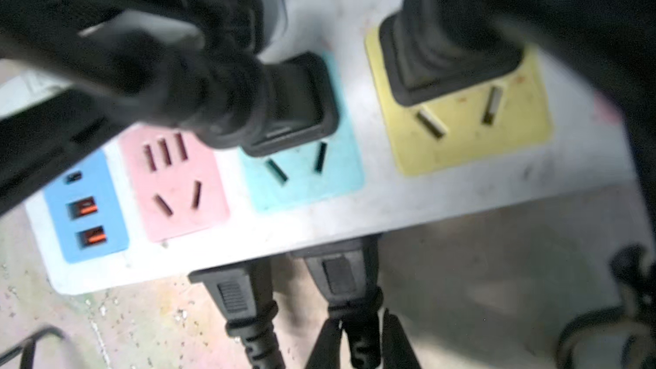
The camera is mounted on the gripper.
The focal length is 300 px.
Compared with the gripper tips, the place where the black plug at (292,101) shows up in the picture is higher.
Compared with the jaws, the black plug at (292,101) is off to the left.
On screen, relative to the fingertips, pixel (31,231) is higher.
